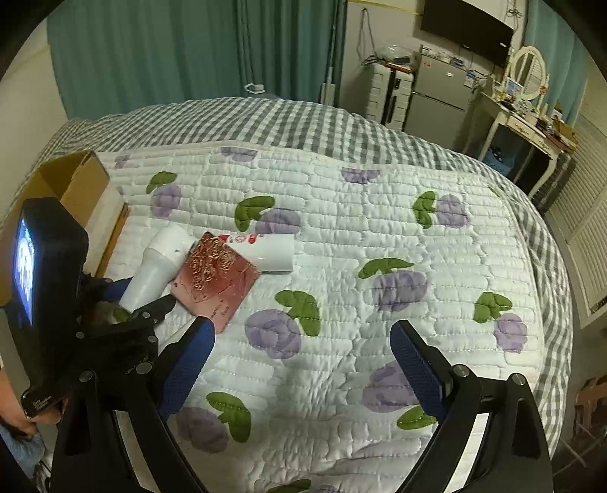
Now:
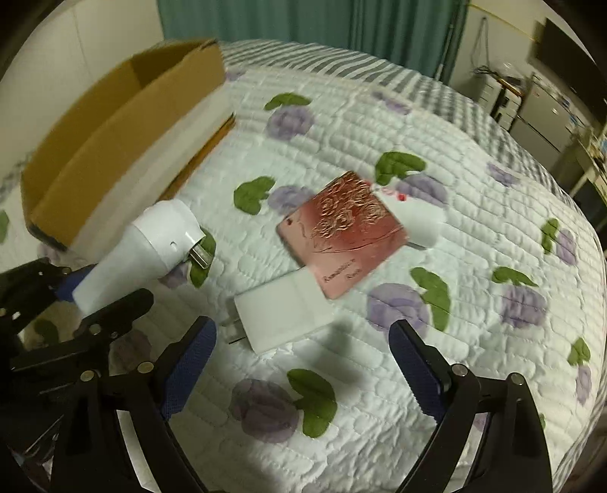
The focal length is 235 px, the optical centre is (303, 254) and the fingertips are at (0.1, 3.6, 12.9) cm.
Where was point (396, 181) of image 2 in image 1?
[253, 223]
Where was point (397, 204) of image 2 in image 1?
[248, 246]
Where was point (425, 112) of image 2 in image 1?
[272, 147]
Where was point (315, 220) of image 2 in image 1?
[191, 278]
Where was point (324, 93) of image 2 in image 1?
[187, 164]
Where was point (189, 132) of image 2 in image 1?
[95, 233]
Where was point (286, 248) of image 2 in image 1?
[180, 305]
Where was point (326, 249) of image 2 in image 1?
[202, 298]
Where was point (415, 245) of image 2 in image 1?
[277, 272]
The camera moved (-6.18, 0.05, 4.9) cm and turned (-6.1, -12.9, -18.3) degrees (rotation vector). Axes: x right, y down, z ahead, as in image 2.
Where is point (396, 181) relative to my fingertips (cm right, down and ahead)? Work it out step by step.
In image 1: (253, 223)
Lens distortion: too large to triangulate
Depth: about 18.3 cm
Right of the camera: about 7.9 cm
Down from the camera: about -6.3 cm
From the fingertips = (right, down, depth) - fingertips = (7.9, -6.3, 18.3) - (0.1, 3.6, 12.9) = (7.8, -9.9, 5.4) cm
Is that point where the fingertips would close? no
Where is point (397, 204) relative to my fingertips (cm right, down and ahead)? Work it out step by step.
In image 1: (248, 246)
Lens distortion: too large to triangulate
Depth: about 15.4 cm
Right of the camera: about 6.6 cm
Down from the camera: about -3.6 cm
From the fingertips = (right, down, depth) - fingertips = (6.6, -3.6, 15.4) - (0.1, 3.6, 12.9) = (6.5, -7.2, 2.5) cm
Is that point where the fingertips would close? no
